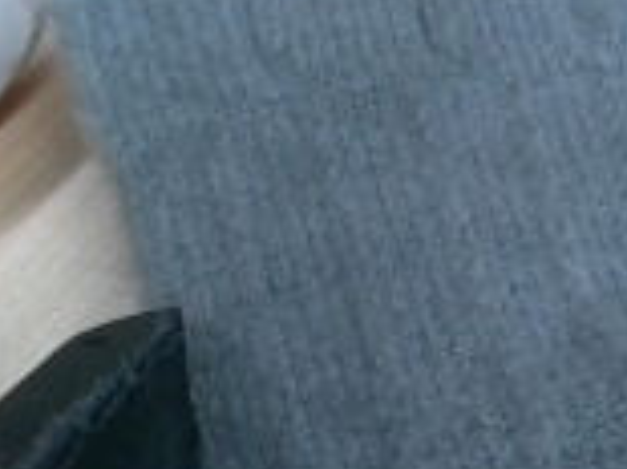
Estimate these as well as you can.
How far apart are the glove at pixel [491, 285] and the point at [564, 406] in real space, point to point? Close to 0.016 metres.
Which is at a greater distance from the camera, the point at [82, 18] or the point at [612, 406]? That would be the point at [82, 18].
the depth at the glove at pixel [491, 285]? 0.096 metres from the camera.
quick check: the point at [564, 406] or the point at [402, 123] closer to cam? The point at [564, 406] is nearer the lens.
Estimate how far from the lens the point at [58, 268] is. Maybe 0.127 metres.
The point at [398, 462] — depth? Its depth is about 0.088 metres.
